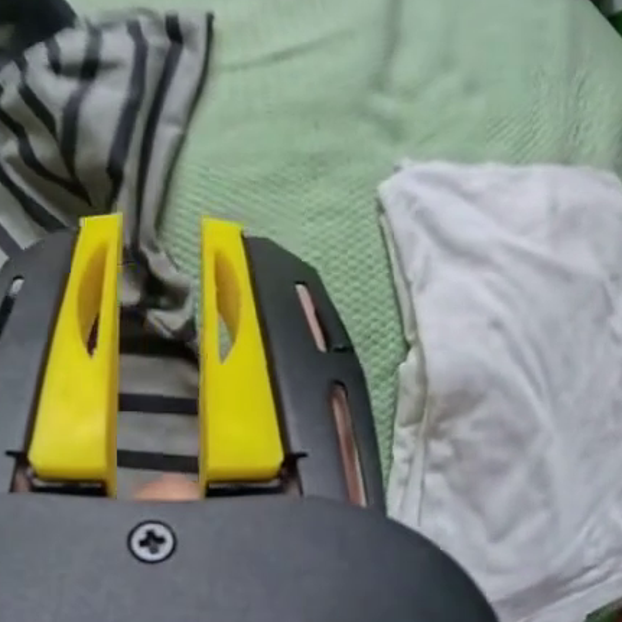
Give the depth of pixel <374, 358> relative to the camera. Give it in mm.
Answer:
Roughly 261 millimetres
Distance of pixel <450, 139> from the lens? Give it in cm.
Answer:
Roughly 32.1 centimetres
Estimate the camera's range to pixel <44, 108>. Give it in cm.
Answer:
Roughly 21.5 centimetres
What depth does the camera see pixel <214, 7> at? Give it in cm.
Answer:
Roughly 28.9 centimetres
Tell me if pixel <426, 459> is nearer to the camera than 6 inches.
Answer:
No
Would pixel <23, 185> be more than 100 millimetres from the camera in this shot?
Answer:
Yes
